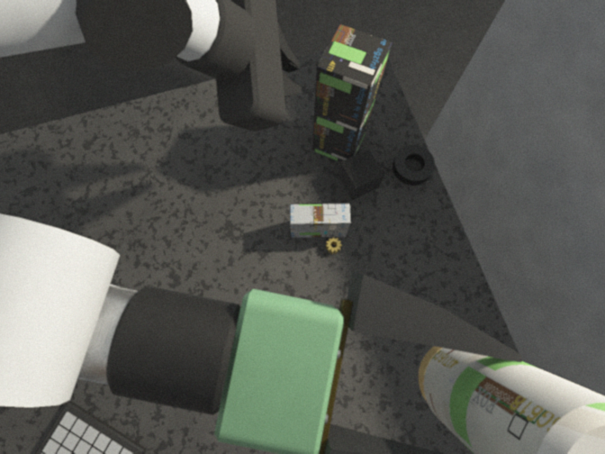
<question>Along the camera's depth axis, how much farther is the spot at [329, 138] than the spot at [68, 233], in centimetres? A rough figure will do.</question>
<answer>Approx. 44 cm</answer>
<question>Give me the depth of the jar at [529, 410]. (Unit: centimetres) A rough figure will do.</question>
<answer>Approx. 18 cm</answer>
<question>I want to know how far the jar at [529, 410] is from the spot at [144, 453]. (Unit: centimetres) A rough figure will do.</question>
<answer>Approx. 53 cm</answer>
<question>need distance the box at [347, 91] to the spot at [68, 233]
(Unit: centimetres) A rough figure will do.</question>
<answer>Approx. 40 cm</answer>
<question>What distance separates the spot at [591, 228] from the camera, in centimetres? A rough figure will do.</question>
<answer>Approx. 74 cm</answer>
<question>Depth estimate for the spot at [144, 453], please. (Unit: centimetres) A rough figure will do.</question>
<answer>Approx. 54 cm</answer>
<question>Is the box at [347, 91] nearer the camera than the spot at [56, 87] is? (yes/no)</question>
<answer>Yes</answer>
<question>What's the camera's distance to the spot at [558, 363], in centimetres? A rough figure will do.</question>
<answer>Approx. 94 cm</answer>
